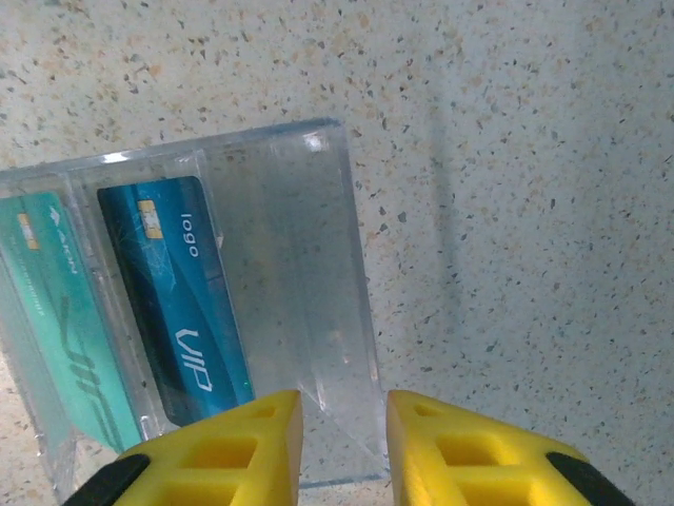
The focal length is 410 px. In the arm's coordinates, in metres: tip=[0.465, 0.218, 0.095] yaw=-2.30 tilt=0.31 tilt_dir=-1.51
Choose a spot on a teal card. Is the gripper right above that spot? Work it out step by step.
Teal card: pixel (63, 316)
Where the gripper would land: (300, 297)
Offset right in the image: about -0.075 m
Offset up in the image: about 0.011 m (as if seen from straight overhead; perspective puts the point's pixel below the landing spot)
Image right, in the arm's axes = (cos(yaw), sin(yaw)) = (cos(-2.30), sin(-2.30)) = (-0.666, -0.746)
Image up, in the arm's axes = (-sin(yaw), cos(yaw)) = (0.746, -0.666)
Move = offset right * image right + offset up * image up = -0.075 * (-0.666, -0.746) + 0.011 * (0.746, -0.666) = (0.058, 0.049) m
Goal = tip + move = (0.465, 0.218) + (0.058, 0.049) = (0.523, 0.267) m
Length of the move = sqrt(0.058^2 + 0.049^2) = 0.076 m
Lined up (within 0.02 m)? 0.076 >= 0.02, so no
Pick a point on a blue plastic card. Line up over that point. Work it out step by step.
Blue plastic card: pixel (173, 294)
Where the gripper would land: (300, 297)
Offset right in the image: about -0.040 m
Offset up in the image: about 0.019 m
Image right, in the arm's axes = (cos(yaw), sin(yaw)) = (cos(-2.30), sin(-2.30)) = (-0.666, -0.746)
Image up, in the arm's axes = (-sin(yaw), cos(yaw)) = (0.746, -0.666)
Move = offset right * image right + offset up * image up = -0.040 * (-0.666, -0.746) + 0.019 * (0.746, -0.666) = (0.041, 0.017) m
Goal = tip + move = (0.465, 0.218) + (0.041, 0.017) = (0.506, 0.235) m
Length of the move = sqrt(0.041^2 + 0.017^2) = 0.044 m
Lined up to begin with (within 0.02 m)? 0.044 >= 0.02, so no
